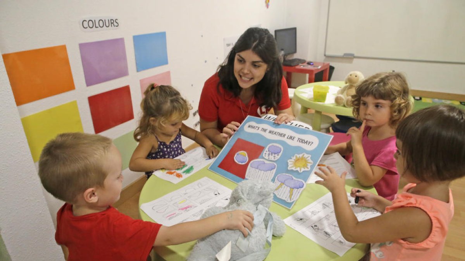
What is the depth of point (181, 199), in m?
1.026
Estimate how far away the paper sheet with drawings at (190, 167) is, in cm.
128.2
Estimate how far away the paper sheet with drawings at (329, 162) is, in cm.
124.5
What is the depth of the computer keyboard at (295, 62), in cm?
444.1
